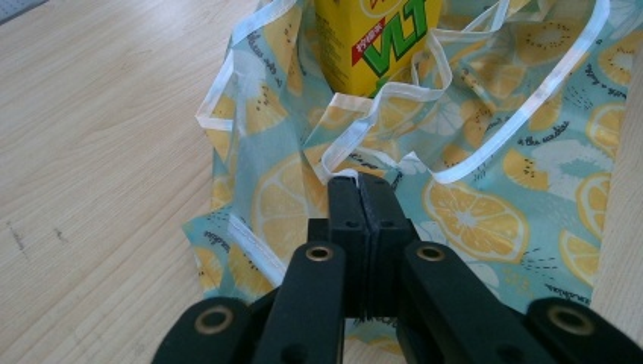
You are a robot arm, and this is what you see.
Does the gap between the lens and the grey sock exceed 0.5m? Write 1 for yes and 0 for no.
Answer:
This photo doesn't show any grey sock.
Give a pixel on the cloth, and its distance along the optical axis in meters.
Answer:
(x=472, y=213), 0.172m
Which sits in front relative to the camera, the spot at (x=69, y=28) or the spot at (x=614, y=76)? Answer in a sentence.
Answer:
Depth-wise, of the spot at (x=69, y=28) and the spot at (x=614, y=76), the nearer is the spot at (x=614, y=76).
